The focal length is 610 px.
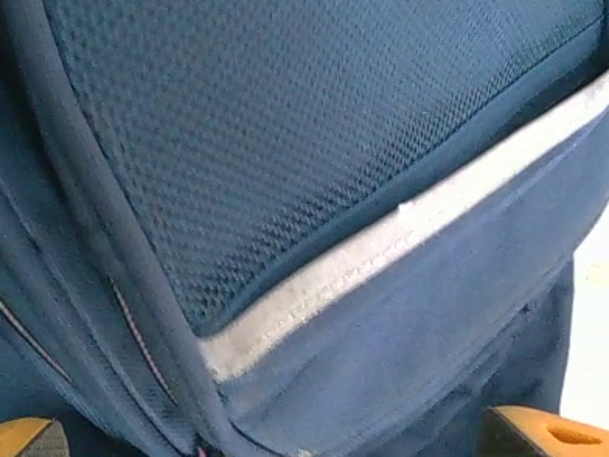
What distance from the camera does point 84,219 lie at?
0.08 metres

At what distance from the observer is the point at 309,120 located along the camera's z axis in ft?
0.34

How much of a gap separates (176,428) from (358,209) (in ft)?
0.17

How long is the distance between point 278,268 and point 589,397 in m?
0.69

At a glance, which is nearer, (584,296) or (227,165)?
(227,165)

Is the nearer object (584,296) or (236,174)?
(236,174)

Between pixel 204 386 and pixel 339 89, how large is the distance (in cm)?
5.5

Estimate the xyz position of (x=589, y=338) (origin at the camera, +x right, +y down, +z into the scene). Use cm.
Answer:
(32.6, 12.6, 72.1)

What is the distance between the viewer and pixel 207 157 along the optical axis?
3.58 inches

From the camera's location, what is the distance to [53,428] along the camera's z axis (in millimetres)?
87

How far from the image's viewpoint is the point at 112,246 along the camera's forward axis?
8.5 centimetres

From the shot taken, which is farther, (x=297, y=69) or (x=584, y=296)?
(x=584, y=296)

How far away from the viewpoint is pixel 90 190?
3.15 inches

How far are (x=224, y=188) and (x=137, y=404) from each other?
40mm

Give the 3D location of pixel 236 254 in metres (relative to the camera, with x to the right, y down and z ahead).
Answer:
(-0.011, 0.004, 0.100)

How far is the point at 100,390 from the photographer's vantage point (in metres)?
0.10

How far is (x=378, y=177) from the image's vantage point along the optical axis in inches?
4.70
